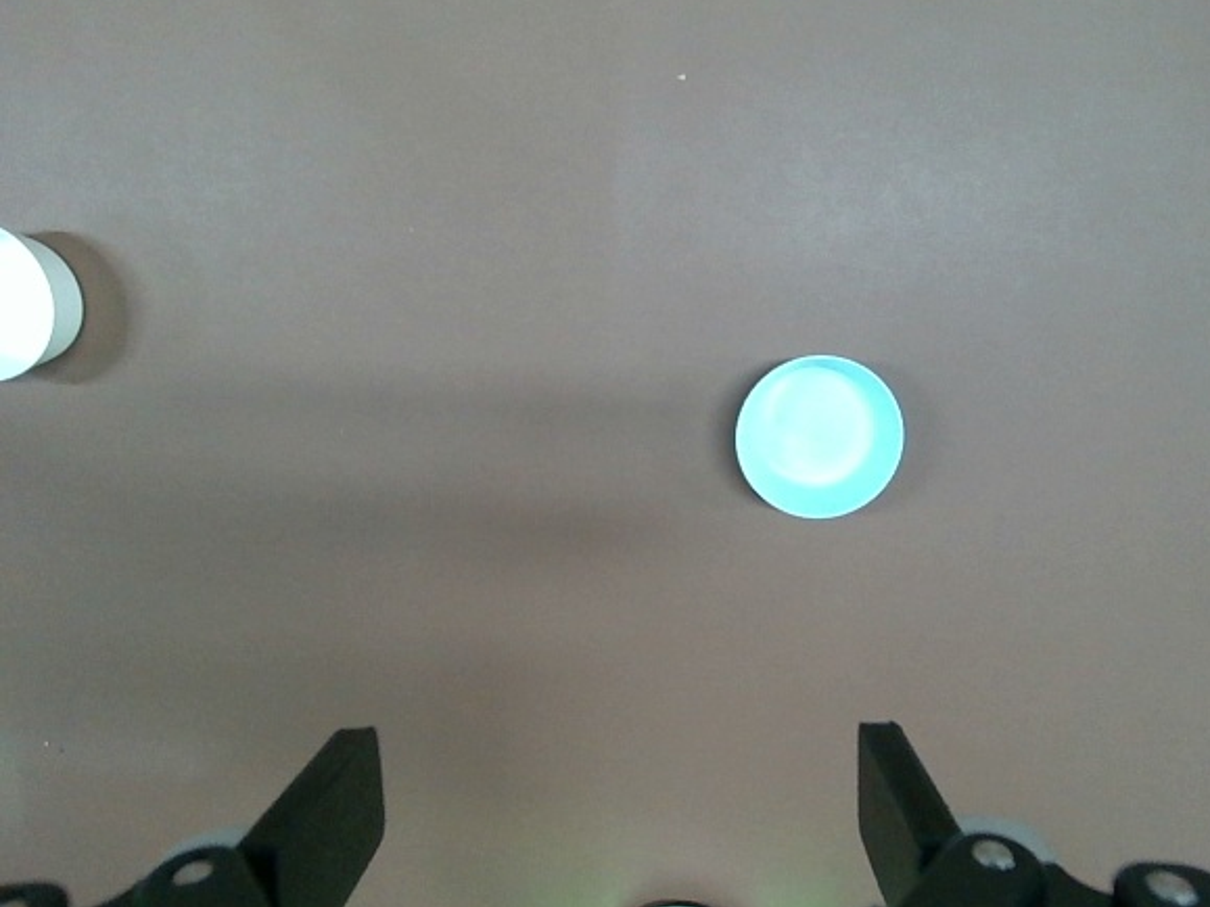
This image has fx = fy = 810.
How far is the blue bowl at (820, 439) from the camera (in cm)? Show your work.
True size ≈ 12.2 cm
Edges: (736, 436), (903, 436)
Size in the image = 903 − 736 = 167 px
Distance from the camera = focal length × true size / size in the image = 810 × 12.2 / 167 = 59.2 cm
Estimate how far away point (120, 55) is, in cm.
60.5
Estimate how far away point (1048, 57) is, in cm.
56.2
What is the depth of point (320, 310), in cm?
63.5
